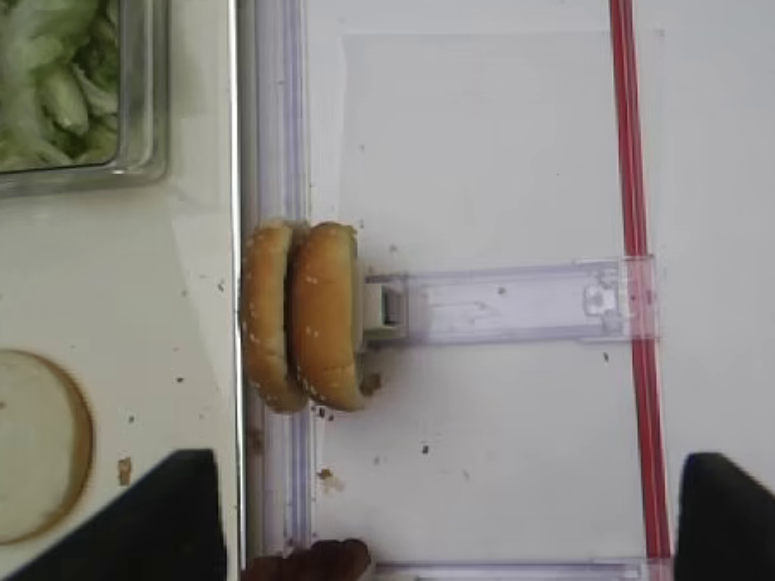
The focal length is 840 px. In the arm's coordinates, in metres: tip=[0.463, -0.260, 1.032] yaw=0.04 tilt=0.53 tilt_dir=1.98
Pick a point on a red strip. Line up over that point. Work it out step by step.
Red strip: at (643, 353)
Spot straight below the gripper: (569, 423)
Offset right in the image ≈ 0.033 m
Offset up in the image ≈ 0.033 m
Image right, in the arm's axes = (cos(yaw), sin(yaw)) = (cos(0.04), sin(0.04)) = (0.999, 0.040)
Image up, in the arm's axes = (-sin(yaw), cos(yaw)) = (-0.040, 0.999)
Move = offset right × image right + offset up × image up = 0.033 × (0.999, 0.040) + 0.033 × (-0.040, 0.999) = (0.032, 0.034) m
New position = tip + move = (0.463, -0.260) + (0.032, 0.034) = (0.495, -0.226) m
Distance to move = √(0.032² + 0.034²) = 0.047 m
Lined up to begin with (within 0.02 m)? 0.047 ≥ 0.02, so no
